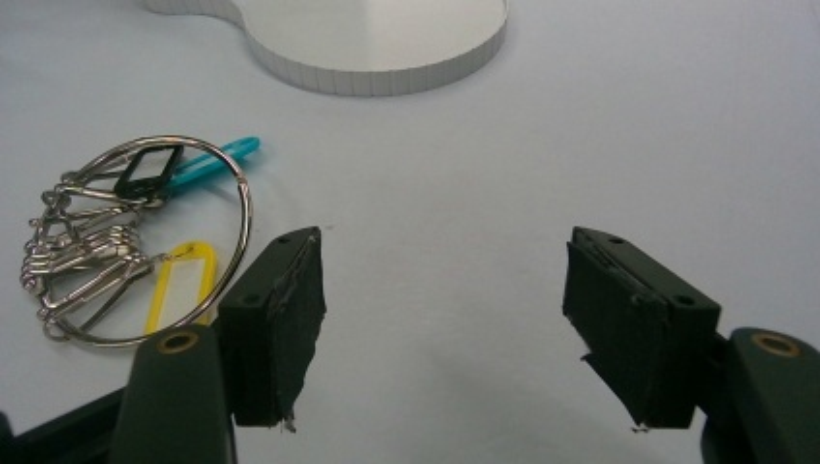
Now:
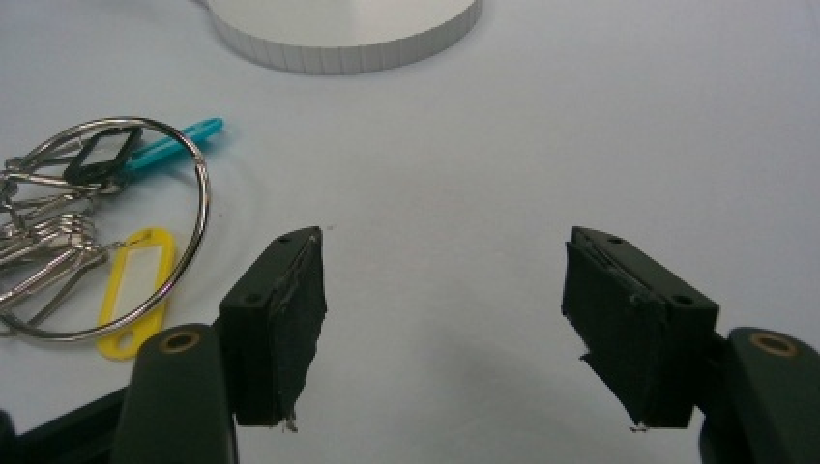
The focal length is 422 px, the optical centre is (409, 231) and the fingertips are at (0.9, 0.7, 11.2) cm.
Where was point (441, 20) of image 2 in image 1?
[468, 47]
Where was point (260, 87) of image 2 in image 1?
[293, 108]
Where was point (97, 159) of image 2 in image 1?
[145, 174]
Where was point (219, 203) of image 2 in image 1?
[256, 219]
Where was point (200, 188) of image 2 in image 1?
[242, 205]
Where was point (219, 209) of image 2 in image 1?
[256, 225]
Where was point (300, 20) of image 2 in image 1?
[332, 44]
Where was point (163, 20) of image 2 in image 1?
[202, 40]
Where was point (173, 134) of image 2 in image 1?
[213, 151]
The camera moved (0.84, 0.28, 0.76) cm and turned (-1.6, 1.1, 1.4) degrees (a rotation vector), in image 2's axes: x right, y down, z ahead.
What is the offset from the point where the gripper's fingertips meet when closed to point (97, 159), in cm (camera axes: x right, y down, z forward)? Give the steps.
Same point in image 1: (145, 174)
Lens distortion: small
Corrected for the turn = (145, 174) rotated by (1.6, -1.1, -1.4) degrees = (131, 168)
Disparity in x = 131 - 97 = 34 px
Pixels from centre = 131 - 409 = -278 px
Depth = (focal length * move right - pixels from centre * move ahead) / disparity = (422 * 0.84 - (-278) * 0.76) / 34 = (354.48 - (-211.28)) / 34 = 565.76 / 34 = 16.6 cm
Right of the camera = (x - centre x) * depth / focal length = (97 - 409) * 16.6 / 422 = -12.3 cm
Down from the camera = (y - centre y) * depth / focal length = (159 - 231) * 16.6 / 422 = -2.8 cm
Offset = (right, down, depth) - fingertips = (-12.3, -2.8, 16.6) - (0.9, 0.7, 11.2) = (-13.2, -3.5, 5.4) cm
If I closed now, would that point be between the fingertips? no
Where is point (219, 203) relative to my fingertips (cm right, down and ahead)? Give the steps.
Same point in image 1: (256, 219)
Lens distortion: small
Corrected for the turn = (256, 219) rotated by (1.6, -1.1, -1.4) degrees = (246, 211)
Disparity in x = 246 - 219 = 27 px
Pixels from centre = 246 - 409 = -163 px
Depth = (focal length * move right - pixels from centre * move ahead) / disparity = (422 * 0.84 - (-163) * 0.76) / 27 = (354.48 - (-123.88)) / 27 = 478.36 / 27 = 17.7 cm
Right of the camera = (x - centre x) * depth / focal length = (219 - 409) * 17.7 / 422 = -8.0 cm
Down from the camera = (y - centre y) * depth / focal length = (203 - 231) * 17.7 / 422 = -1.2 cm
Offset = (right, down, depth) - fingertips = (-8.0, -1.2, 17.7) - (0.9, 0.7, 11.2) = (-8.9, -1.9, 6.5) cm
If I closed now, would that point be between the fingertips? no
